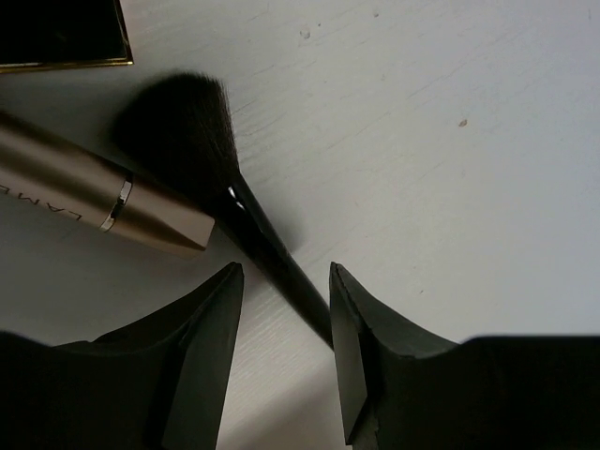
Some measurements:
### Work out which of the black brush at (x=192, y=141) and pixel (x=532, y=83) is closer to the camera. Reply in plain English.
The black brush at (x=192, y=141), it seems.

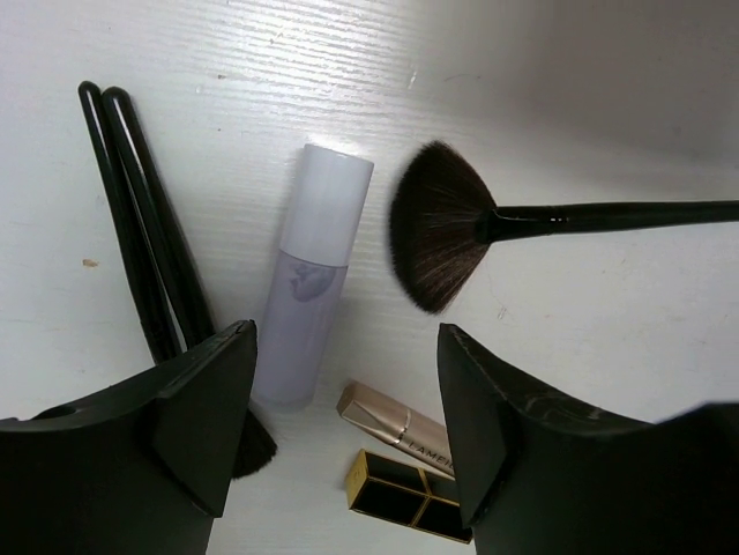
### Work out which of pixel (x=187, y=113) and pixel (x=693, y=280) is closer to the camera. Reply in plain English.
Pixel (x=187, y=113), it seems.

